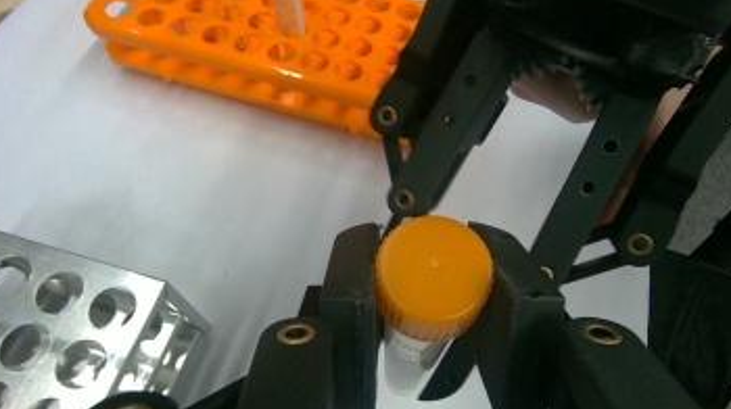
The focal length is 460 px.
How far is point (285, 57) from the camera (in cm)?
29.6
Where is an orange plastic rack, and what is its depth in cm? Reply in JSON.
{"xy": [191, 32], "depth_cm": 28.8}
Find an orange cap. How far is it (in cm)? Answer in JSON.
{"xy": [433, 257], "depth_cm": 7.5}
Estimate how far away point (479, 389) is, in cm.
25.5
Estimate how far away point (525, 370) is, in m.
0.08
